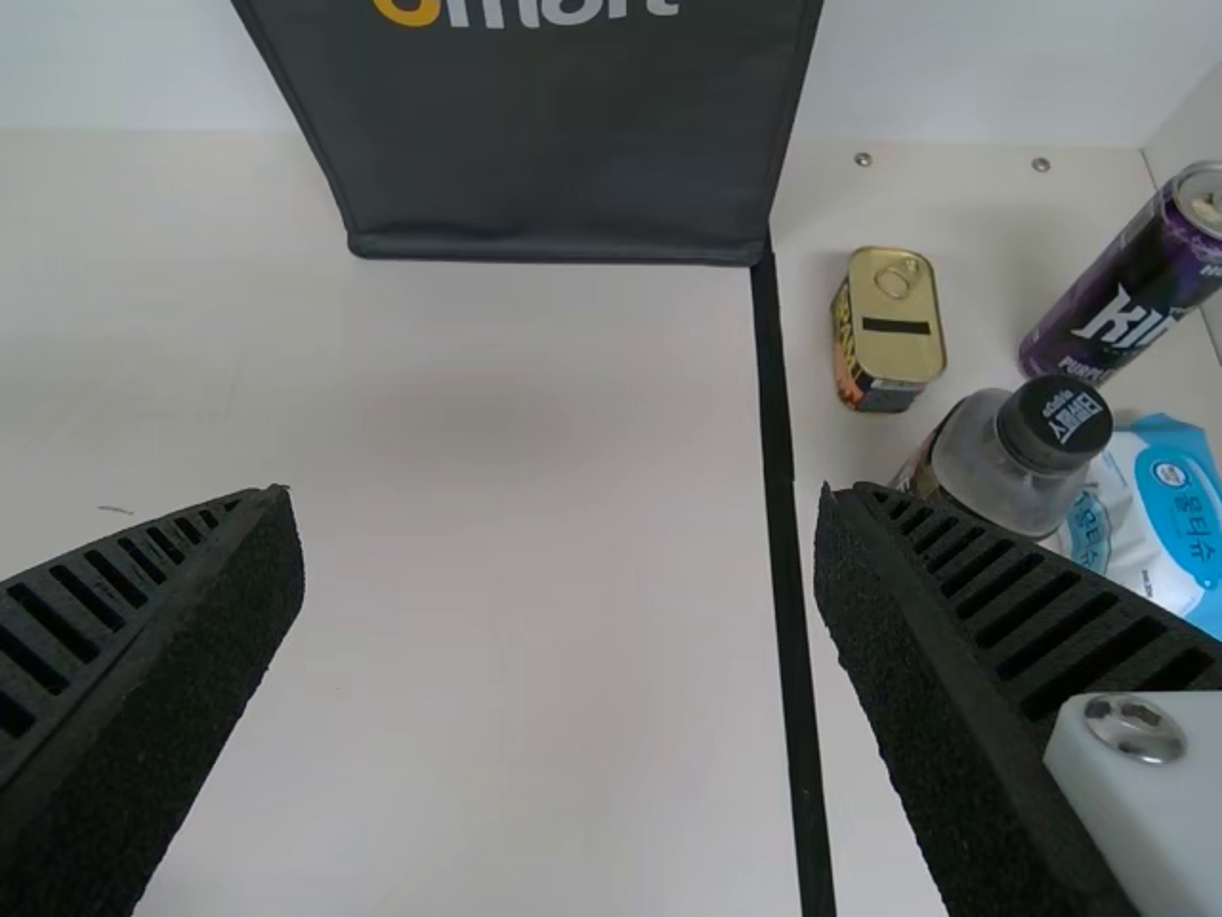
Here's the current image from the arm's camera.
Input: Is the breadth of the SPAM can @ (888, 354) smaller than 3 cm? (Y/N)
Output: N
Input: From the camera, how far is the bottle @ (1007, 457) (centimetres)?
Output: Close to 31.7 cm.
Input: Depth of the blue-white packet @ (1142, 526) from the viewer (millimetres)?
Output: The camera is 406 mm from the blue-white packet @ (1142, 526).
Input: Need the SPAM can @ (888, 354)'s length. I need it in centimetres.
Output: 10.7 cm or so.
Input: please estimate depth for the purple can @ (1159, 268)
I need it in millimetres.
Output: Depth: 390 mm.
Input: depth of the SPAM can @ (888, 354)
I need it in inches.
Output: 18.0 in or so.
